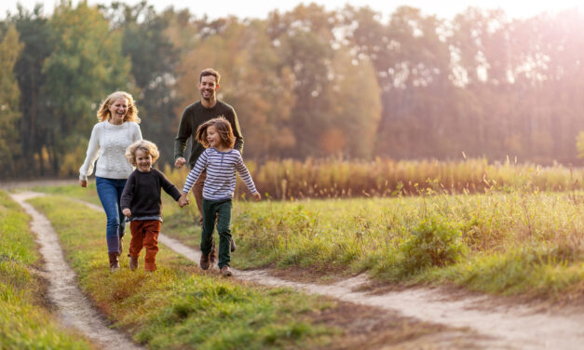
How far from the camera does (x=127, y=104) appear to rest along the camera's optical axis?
8.59 metres

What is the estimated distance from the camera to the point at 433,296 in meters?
5.87

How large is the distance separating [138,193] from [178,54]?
4689 cm

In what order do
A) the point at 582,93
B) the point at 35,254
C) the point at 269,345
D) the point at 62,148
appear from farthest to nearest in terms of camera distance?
the point at 582,93 > the point at 62,148 > the point at 35,254 > the point at 269,345

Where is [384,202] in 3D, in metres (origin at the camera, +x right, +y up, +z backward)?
(2.06, -0.61, -14.41)

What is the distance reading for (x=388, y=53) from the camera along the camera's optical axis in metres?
66.4

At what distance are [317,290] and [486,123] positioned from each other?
58.3 meters

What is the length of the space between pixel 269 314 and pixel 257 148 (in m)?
44.6

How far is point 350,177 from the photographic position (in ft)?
65.4

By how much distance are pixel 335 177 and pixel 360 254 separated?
11.8 meters

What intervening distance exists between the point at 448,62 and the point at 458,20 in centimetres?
470

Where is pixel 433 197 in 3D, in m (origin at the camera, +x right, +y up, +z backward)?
(2.08, -0.34, -9.48)

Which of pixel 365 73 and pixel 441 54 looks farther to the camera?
pixel 441 54

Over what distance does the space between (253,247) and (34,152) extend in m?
43.7

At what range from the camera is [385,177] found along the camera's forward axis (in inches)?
782

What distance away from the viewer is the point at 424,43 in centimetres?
6675

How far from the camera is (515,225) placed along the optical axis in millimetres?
7516

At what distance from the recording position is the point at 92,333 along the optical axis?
6.66 m

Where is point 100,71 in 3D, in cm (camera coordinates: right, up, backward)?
(-1382, 748, -4647)

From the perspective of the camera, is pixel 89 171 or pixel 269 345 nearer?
pixel 269 345

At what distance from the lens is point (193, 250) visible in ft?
38.6

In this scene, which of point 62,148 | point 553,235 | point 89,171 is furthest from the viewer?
point 62,148

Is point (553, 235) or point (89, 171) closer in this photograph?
point (553, 235)
